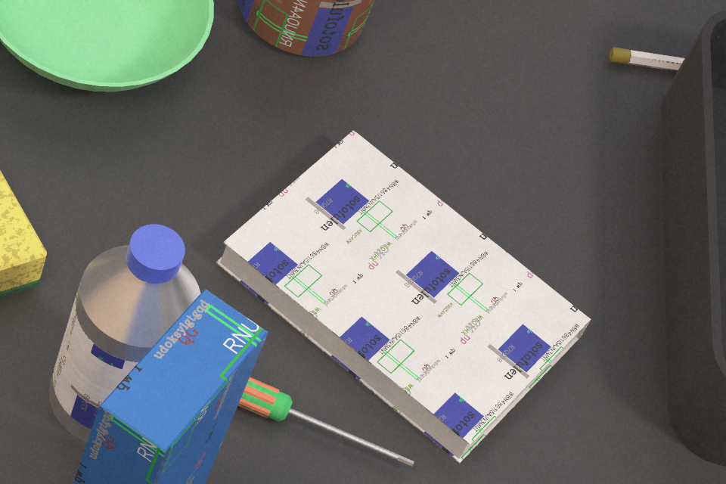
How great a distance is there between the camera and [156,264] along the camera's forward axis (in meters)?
1.31

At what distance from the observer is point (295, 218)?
4.985 ft

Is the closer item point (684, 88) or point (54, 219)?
point (54, 219)

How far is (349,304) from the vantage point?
4.894ft

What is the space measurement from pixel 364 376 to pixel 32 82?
0.29 meters

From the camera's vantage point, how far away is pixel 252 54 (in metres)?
1.62

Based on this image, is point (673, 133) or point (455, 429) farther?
point (673, 133)

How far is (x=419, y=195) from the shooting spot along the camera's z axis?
1556mm

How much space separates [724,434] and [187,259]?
34.5 cm

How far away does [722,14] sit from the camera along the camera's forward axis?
1.65m

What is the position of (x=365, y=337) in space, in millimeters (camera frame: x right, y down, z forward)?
(2, 58, 1480)

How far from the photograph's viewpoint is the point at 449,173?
63.12 inches

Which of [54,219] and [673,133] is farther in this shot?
[673,133]

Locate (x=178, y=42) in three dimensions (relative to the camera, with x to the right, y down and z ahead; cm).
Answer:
(-11.9, -12.8, 158.2)

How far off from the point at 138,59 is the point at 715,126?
403mm

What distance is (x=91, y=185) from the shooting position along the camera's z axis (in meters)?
1.52

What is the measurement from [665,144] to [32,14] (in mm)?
433
